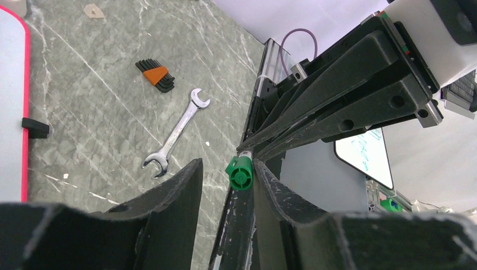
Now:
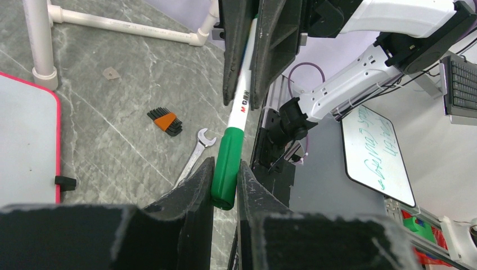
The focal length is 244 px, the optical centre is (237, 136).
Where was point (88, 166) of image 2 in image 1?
[63, 113]
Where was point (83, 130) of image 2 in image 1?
[58, 71]
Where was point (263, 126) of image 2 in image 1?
[258, 95]
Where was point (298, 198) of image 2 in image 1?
[289, 171]
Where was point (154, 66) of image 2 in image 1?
[145, 13]
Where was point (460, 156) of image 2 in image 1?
[431, 147]
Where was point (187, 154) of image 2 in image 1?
[178, 113]
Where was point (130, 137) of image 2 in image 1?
[115, 87]
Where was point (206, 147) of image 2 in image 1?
[199, 108]
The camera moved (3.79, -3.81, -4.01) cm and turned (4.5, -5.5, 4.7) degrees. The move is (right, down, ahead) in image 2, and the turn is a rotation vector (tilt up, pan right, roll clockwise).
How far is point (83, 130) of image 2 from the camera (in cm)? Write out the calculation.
In image 1: (58, 71)
Lens distortion: small
Without the rotation = (58, 71) rotated by (-4.5, 5.5, -4.7) degrees = (90, 107)
Shift in y = 107 − 130 = -23 px
Pixels from centre = 107 − 136 = -29 px
Depth = (focal length × move down − pixels from centre × move ahead) / shift = (244 × (-3.81) − (-29) × (-4.01)) / (-23) = (-929.64 − 116.29) / (-23) = -1045.93 / (-23) = 45.5 cm
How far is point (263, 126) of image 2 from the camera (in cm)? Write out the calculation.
In image 1: (258, 95)
Lens distortion: small
Without the rotation = (258, 95) rotated by (-4.5, 5.5, -4.7) degrees = (279, 112)
Shift in x = 279 − 263 = 16 px
Pixels from centre = 279 − 237 = 42 px
Depth = (focal length × move right − pixels from centre × move ahead) / shift = (244 × 3.79 − 42 × (-4.01)) / 16 = (924.76 − (-168.42)) / 16 = 1093.18 / 16 = 68.3 cm
